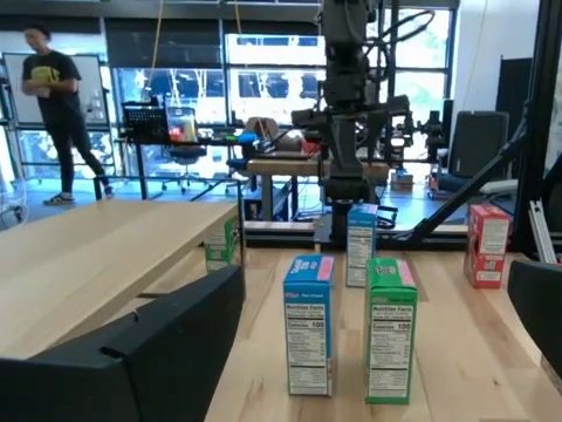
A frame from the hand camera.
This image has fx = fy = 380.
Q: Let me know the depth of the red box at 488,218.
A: The red box at 488,218 sits about 59.7 cm away.
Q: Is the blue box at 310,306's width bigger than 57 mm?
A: no
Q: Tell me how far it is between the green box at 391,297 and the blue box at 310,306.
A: Estimated: 7.6 cm.
